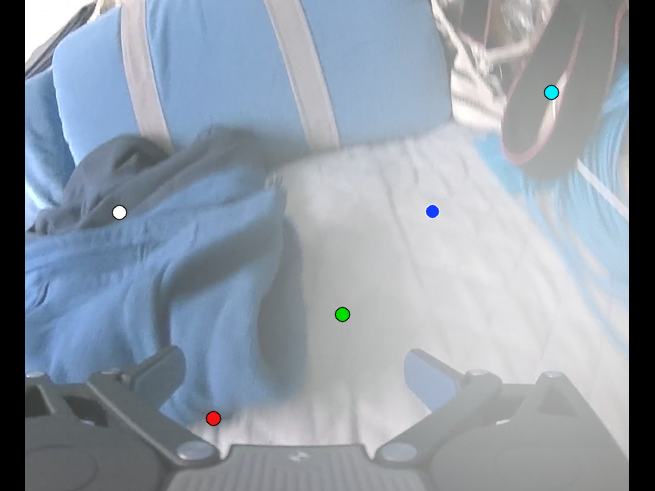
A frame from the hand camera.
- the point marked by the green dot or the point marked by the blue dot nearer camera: The point marked by the green dot
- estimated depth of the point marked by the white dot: 35.7 cm
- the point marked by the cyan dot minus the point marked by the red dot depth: 7.6 cm
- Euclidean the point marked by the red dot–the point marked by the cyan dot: 41.7 cm
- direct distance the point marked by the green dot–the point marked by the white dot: 29.4 cm
